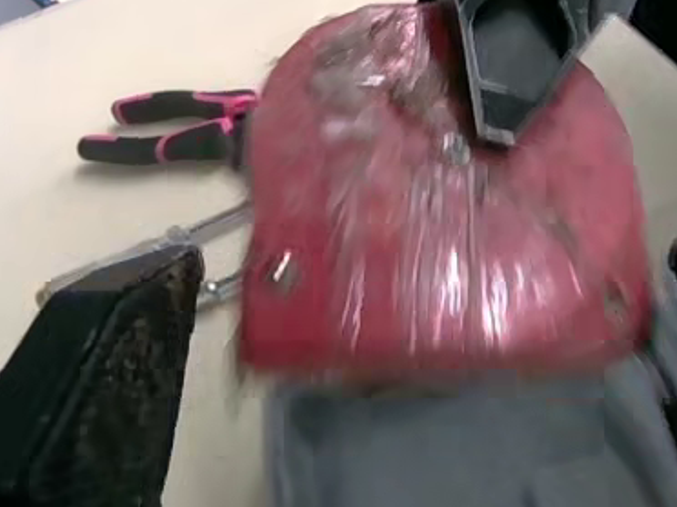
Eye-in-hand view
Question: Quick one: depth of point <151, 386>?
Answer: Depth: 8.3 cm.

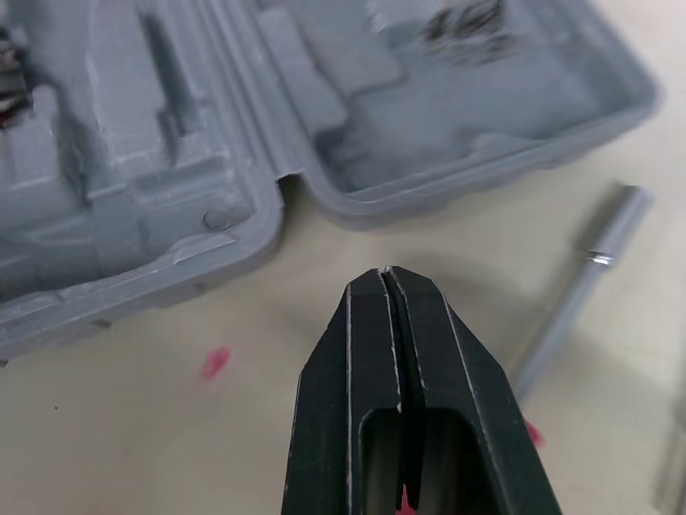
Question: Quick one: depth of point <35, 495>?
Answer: Depth: 9.7 cm.

